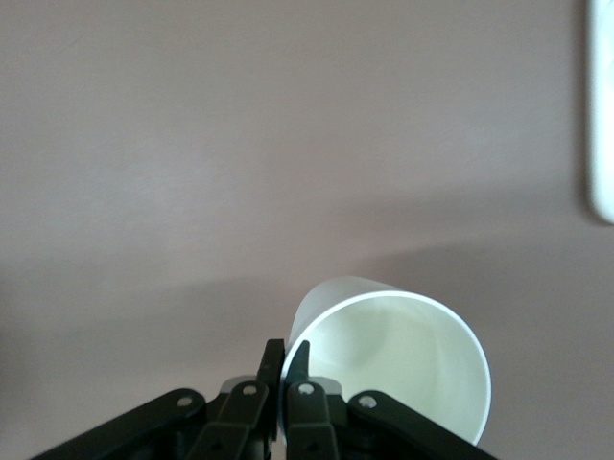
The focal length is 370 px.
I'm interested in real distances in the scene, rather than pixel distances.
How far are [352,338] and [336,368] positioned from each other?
0.02 metres

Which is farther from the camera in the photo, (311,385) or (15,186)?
(15,186)

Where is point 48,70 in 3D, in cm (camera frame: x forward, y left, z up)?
(31.2, 22.1, 13.9)

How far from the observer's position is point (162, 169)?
0.32 metres

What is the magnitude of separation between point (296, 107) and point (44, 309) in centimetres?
28.8

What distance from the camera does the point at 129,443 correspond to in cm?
9.3

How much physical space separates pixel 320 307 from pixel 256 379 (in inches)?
1.63

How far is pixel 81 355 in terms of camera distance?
13.21 inches

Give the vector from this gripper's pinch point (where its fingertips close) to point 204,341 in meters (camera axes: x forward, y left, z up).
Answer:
(0.173, 0.085, -0.036)

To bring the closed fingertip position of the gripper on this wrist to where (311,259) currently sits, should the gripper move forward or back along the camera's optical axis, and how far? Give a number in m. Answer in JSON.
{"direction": "forward", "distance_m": 0.169}

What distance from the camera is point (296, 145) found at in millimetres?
323

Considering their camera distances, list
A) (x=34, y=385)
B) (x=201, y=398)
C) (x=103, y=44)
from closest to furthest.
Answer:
(x=201, y=398)
(x=103, y=44)
(x=34, y=385)

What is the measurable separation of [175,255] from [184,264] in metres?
0.01

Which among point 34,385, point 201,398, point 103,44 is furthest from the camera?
point 34,385

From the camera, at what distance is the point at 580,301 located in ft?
1.13

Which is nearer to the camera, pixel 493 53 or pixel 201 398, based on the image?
pixel 201 398

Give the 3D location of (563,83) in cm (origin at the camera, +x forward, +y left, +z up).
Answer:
(32.5, -22.3, 13.3)

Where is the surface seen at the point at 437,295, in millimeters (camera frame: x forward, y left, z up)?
(339, -117, -56)

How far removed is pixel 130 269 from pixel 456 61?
1.113 ft

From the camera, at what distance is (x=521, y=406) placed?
351 millimetres

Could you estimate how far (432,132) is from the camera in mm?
326

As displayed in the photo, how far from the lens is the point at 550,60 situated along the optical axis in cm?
32.3

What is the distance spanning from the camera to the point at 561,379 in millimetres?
350

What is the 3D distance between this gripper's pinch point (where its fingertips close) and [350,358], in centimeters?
6.1

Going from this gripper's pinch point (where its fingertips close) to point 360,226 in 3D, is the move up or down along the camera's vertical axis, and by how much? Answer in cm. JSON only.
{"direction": "up", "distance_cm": 6.9}

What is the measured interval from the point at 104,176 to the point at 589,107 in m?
0.43
